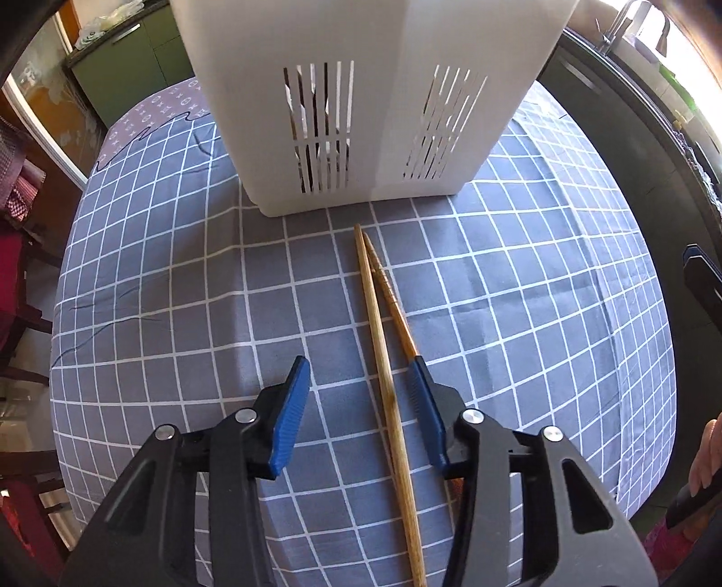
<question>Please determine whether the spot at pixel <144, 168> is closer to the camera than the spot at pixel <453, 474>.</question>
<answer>no</answer>
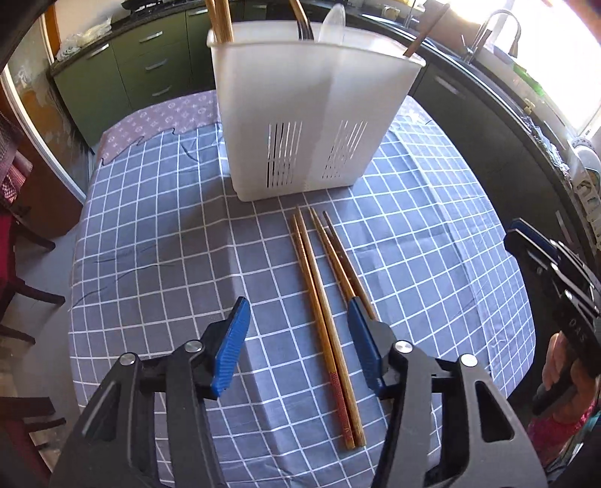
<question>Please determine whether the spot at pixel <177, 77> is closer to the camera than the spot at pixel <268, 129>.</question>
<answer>no</answer>
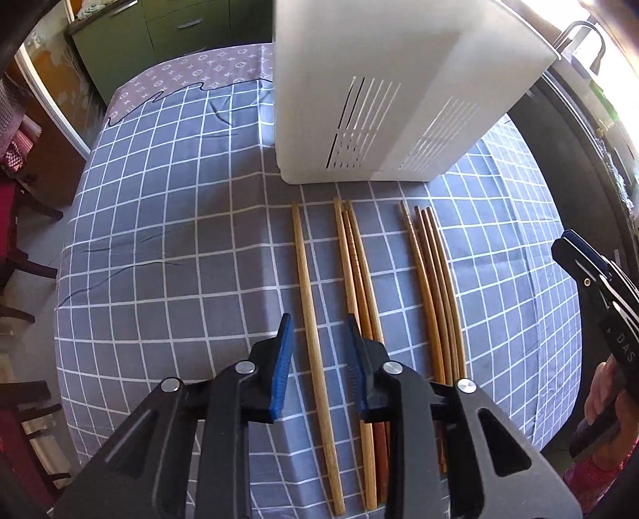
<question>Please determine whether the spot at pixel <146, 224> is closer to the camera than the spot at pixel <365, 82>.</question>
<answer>no</answer>
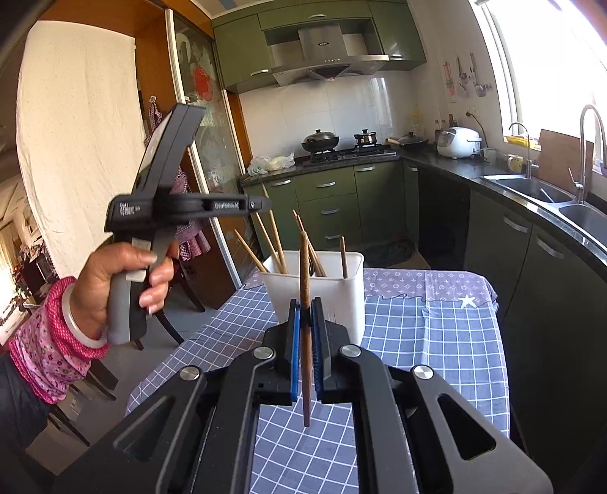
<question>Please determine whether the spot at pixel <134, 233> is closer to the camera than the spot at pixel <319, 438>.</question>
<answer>yes</answer>
